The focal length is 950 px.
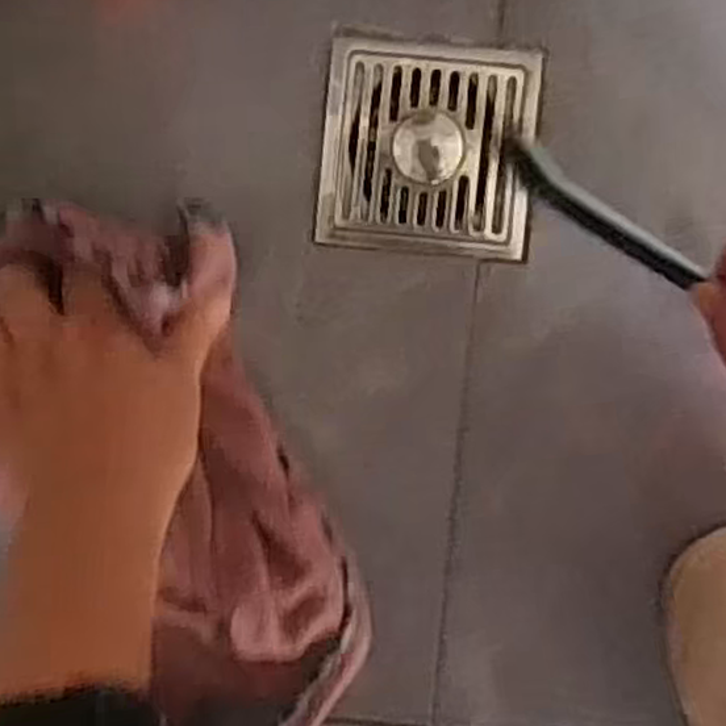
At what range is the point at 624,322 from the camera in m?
0.44

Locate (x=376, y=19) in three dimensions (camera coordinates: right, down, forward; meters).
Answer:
(0.006, -0.158, 0.420)

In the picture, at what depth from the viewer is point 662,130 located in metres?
0.43

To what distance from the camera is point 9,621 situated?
12.77 inches

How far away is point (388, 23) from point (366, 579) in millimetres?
264

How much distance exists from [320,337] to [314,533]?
9.1 centimetres

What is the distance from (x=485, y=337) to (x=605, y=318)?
0.06 m

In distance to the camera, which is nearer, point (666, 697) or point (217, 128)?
point (217, 128)

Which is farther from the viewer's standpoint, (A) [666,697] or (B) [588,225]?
(A) [666,697]

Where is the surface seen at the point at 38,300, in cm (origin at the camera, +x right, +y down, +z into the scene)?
(-13.4, -2.6, 39.1)

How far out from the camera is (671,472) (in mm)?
458

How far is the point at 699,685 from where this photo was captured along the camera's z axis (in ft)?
1.46

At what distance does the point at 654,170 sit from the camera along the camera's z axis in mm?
434

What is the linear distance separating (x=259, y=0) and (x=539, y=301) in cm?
19.1

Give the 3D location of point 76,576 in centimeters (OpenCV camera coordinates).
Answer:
(-9.9, 7.3, 33.7)

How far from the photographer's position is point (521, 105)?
42.8 centimetres

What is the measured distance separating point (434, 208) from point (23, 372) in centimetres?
19.4

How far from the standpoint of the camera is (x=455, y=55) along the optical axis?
0.42 m

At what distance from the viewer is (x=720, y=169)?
43.6cm

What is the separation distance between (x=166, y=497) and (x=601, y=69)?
0.882ft
